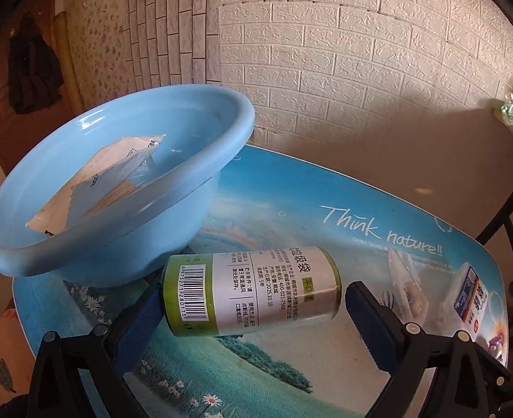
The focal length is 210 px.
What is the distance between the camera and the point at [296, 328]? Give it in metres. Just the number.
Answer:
0.123
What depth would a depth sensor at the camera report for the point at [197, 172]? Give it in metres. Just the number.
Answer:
0.081
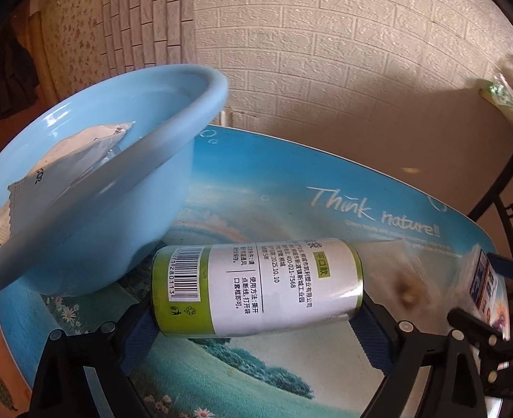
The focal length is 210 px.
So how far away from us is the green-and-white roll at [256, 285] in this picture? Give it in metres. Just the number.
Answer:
0.080
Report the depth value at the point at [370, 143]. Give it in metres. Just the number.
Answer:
0.575
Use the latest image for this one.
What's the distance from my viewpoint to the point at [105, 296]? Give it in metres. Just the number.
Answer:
0.111
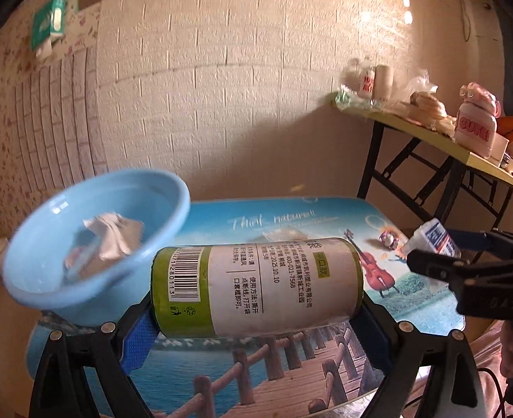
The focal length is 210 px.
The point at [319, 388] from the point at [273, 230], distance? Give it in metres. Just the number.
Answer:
0.233
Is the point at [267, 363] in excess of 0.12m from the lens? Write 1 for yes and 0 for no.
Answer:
1
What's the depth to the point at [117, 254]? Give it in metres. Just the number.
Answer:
0.132
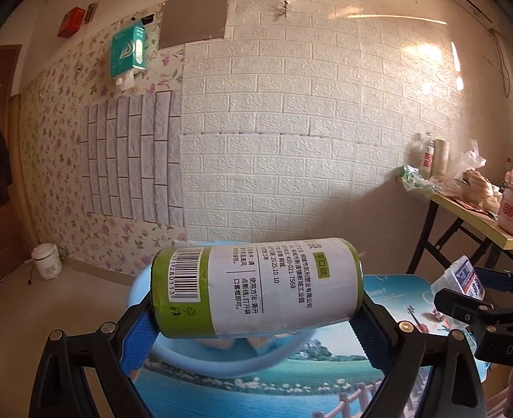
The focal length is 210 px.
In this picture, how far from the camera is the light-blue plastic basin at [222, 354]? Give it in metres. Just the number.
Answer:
0.242
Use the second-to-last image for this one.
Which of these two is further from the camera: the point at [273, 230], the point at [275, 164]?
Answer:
point at [275, 164]
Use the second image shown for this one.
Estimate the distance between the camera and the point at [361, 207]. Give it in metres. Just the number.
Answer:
0.179
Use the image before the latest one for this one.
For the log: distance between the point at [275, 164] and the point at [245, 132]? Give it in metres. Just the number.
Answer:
0.173
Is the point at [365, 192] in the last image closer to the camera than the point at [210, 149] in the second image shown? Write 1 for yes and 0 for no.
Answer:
0
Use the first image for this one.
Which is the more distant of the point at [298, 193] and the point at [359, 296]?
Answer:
point at [298, 193]
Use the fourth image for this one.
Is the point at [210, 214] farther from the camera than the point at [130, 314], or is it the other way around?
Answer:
point at [210, 214]
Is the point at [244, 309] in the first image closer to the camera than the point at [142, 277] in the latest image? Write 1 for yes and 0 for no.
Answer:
1
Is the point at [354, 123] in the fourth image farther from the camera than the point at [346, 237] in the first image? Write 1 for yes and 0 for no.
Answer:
1
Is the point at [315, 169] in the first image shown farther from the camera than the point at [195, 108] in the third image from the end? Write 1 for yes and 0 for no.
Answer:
1
